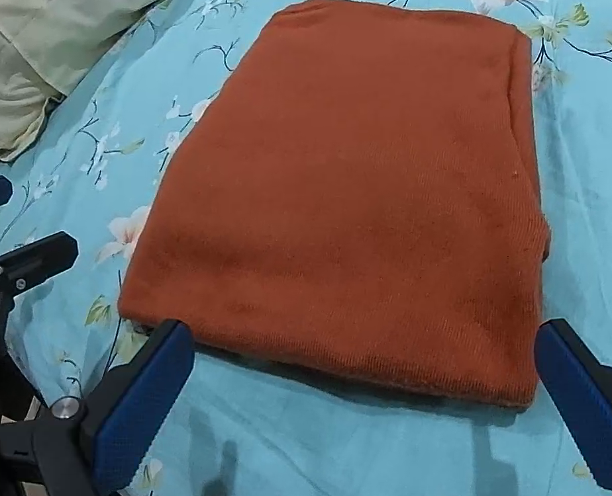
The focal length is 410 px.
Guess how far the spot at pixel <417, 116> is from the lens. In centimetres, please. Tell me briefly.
About 22.0 centimeters from the camera.
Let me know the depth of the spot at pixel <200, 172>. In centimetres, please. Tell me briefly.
25.0 centimeters.
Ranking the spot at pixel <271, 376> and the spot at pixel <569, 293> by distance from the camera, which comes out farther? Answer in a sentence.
The more distant is the spot at pixel <271, 376>.
